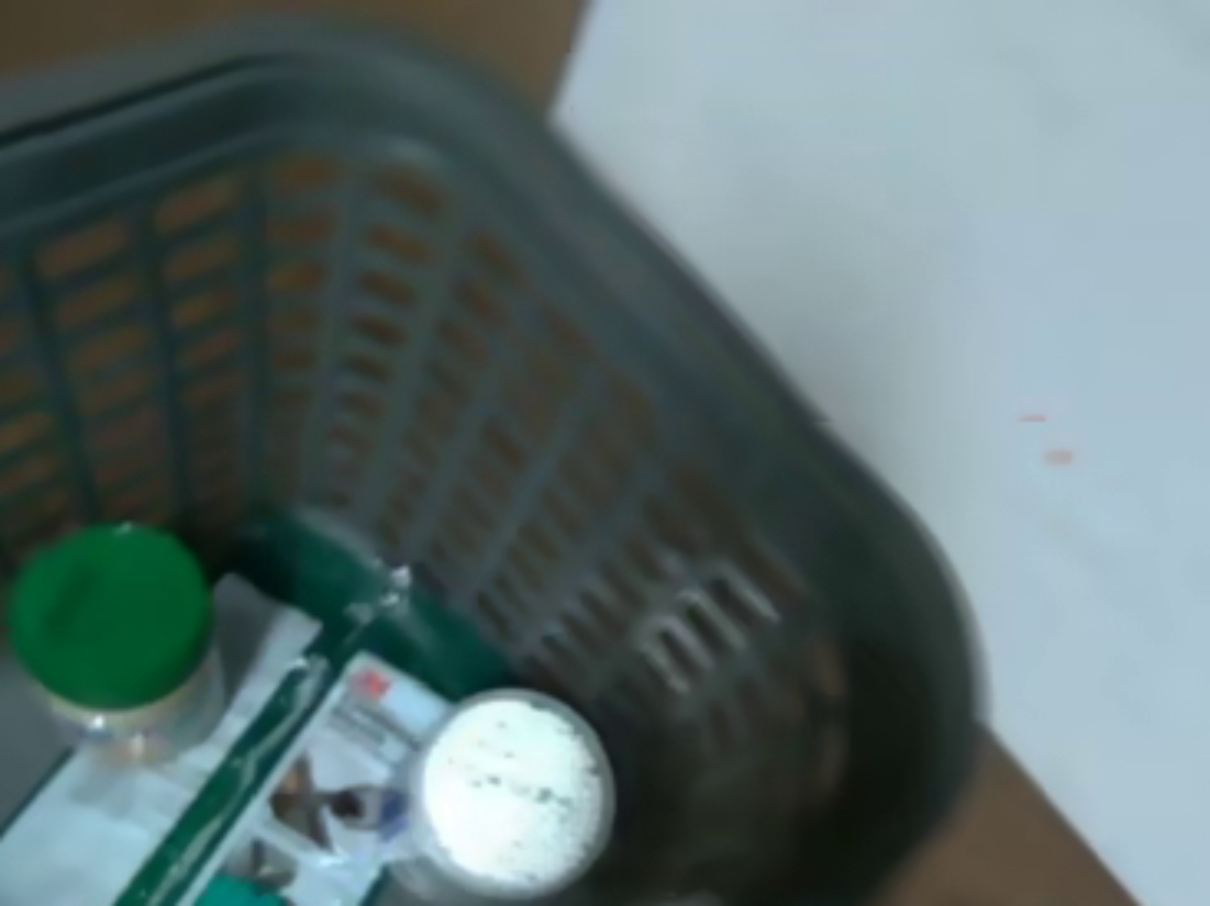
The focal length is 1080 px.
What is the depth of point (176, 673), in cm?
39.0
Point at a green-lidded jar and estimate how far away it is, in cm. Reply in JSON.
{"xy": [107, 594], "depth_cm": 38.8}
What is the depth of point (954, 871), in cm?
61.2
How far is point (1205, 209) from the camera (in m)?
0.430
